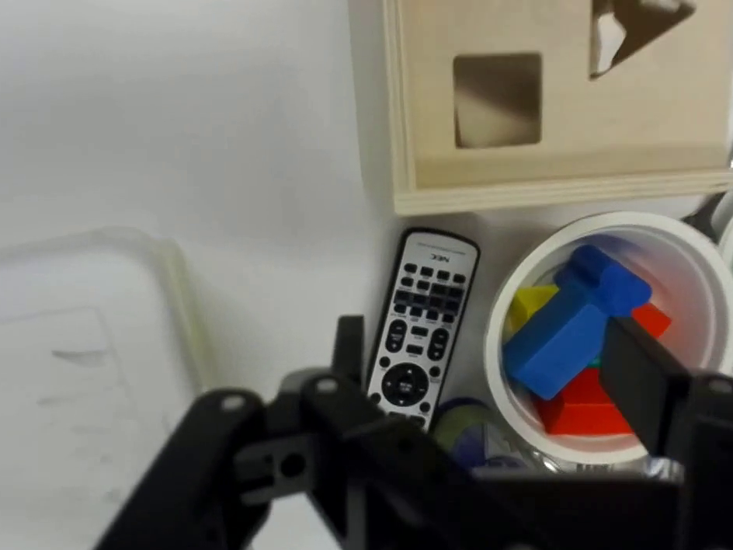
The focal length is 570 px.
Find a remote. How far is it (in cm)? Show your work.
Location: (437, 255)
Edge pixels: (382, 317), (456, 337)
Size in pixels = sqrt((456 - 382)^2 + (337 - 317)^2) = 77 px
Physical size ≈ 4.9 cm
Distance from the camera = focal length * physical size / size in pixels = 570 * 4.9 / 77 = 36.3 cm
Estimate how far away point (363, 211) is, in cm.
35.3
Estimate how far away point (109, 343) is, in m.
0.23
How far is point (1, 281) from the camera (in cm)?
21.6
